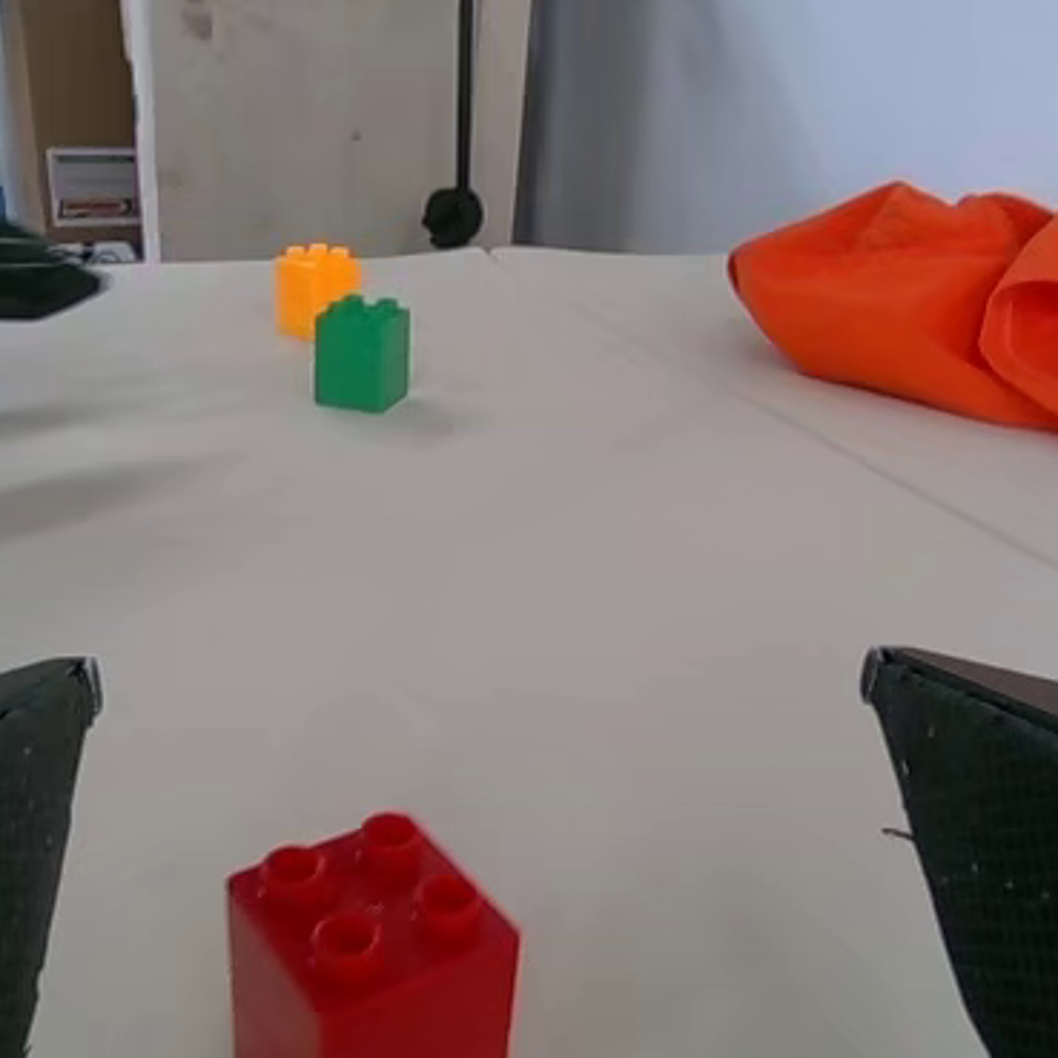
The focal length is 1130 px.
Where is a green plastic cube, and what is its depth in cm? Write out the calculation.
Location: (359, 348)
Endpoints: (362, 299), (362, 411)
Apparent size = 411 - 299 = 112 px
True size ~ 4.6 cm
Distance from the camera = focal length * true size / apparent size = 1130 * 4.6 / 112 = 46.4 cm
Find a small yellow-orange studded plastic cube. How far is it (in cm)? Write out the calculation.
Location: (316, 276)
Endpoints: (276, 292), (359, 292)
Apparent size = 359 - 276 = 83 px
True size ~ 4.2 cm
Distance from the camera = focal length * true size / apparent size = 1130 * 4.2 / 83 = 57.2 cm
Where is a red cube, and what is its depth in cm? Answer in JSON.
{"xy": [374, 964], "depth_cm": 14.7}
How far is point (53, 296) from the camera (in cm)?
39.6
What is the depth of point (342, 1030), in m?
0.144
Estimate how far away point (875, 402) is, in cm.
52.4
